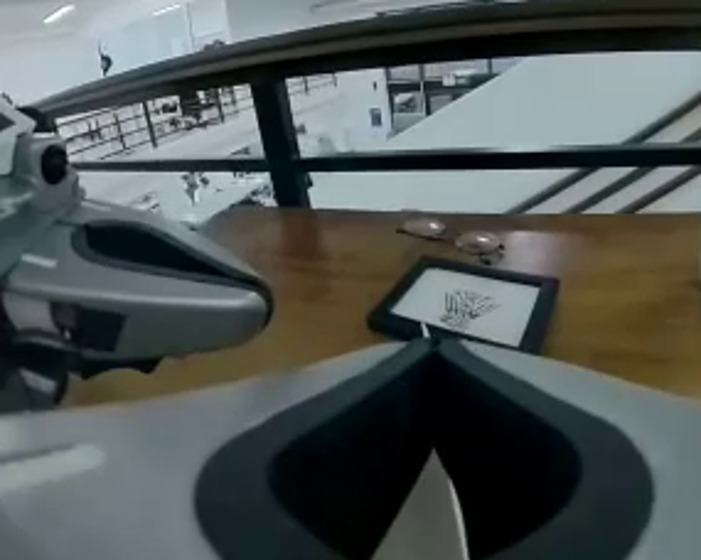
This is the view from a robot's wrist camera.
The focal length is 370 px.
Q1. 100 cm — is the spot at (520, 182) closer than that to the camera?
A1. No.

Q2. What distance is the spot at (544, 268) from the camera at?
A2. The camera is separated from the spot at (544, 268) by 35.8 cm.

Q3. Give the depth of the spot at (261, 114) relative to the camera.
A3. Along the camera's viewing axis, the spot at (261, 114) is 64.6 cm out.

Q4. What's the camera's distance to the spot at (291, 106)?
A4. Along the camera's viewing axis, the spot at (291, 106) is 67.7 cm out.

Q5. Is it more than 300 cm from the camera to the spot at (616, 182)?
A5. No.

